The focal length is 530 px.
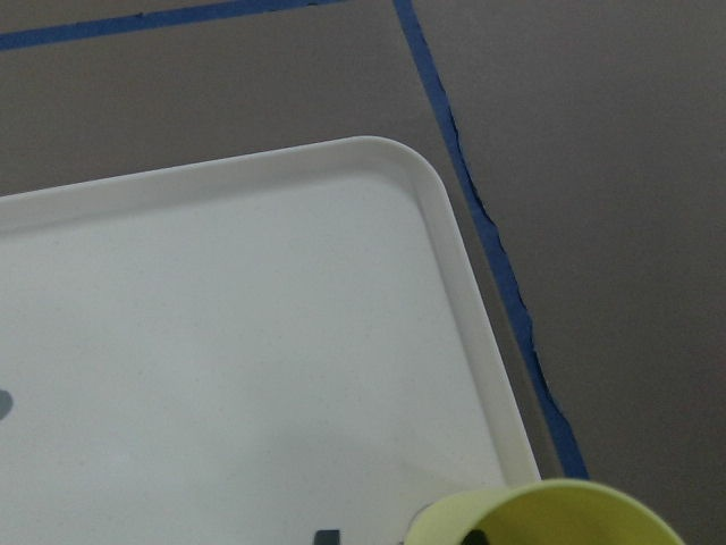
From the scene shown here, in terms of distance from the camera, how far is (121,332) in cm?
21.5

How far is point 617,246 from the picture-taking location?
0.830 ft

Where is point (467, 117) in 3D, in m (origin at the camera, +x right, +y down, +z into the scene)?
(0.052, -0.080, 0.266)

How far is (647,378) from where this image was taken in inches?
9.25

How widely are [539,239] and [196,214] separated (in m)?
0.16

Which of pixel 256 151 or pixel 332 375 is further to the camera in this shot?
pixel 256 151

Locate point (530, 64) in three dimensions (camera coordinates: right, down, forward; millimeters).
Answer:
(89, -112, 280)

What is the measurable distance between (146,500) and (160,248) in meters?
0.10

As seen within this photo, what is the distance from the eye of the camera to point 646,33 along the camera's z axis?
296 millimetres

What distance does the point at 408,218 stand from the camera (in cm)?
24.3

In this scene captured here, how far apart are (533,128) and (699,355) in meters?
0.13

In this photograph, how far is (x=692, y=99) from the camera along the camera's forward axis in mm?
285

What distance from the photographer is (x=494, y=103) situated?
0.885ft

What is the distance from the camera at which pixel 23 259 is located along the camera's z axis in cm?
21.8

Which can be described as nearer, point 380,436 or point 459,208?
point 380,436

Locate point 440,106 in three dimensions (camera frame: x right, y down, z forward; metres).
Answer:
(0.039, -0.085, 0.266)

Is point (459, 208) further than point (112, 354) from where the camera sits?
Yes

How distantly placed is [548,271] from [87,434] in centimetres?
20.6

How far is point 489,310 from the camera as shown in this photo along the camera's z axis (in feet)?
0.78

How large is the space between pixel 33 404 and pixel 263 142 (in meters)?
0.15

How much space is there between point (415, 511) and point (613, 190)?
0.587 feet
